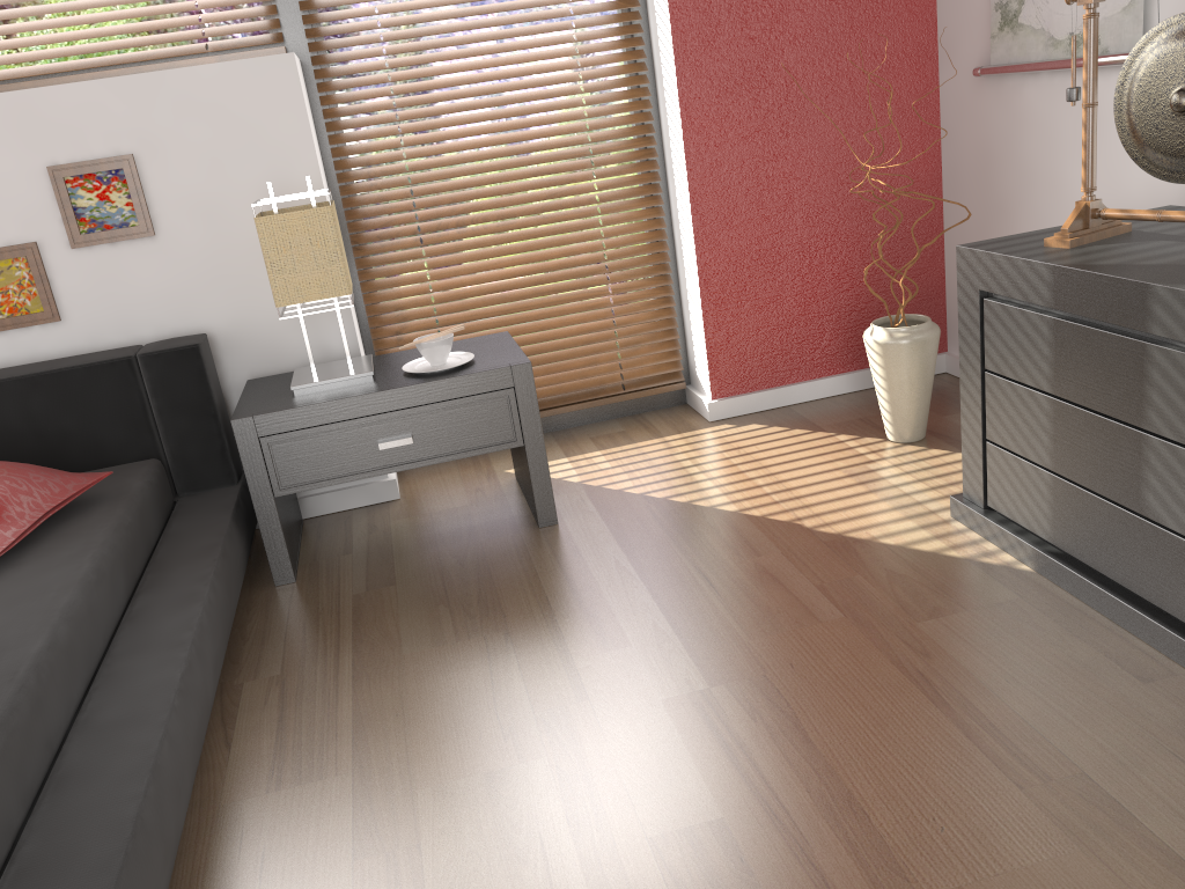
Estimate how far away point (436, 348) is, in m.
2.487
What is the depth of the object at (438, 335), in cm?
249.3
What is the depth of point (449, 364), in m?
2.526
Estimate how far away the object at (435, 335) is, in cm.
251.5
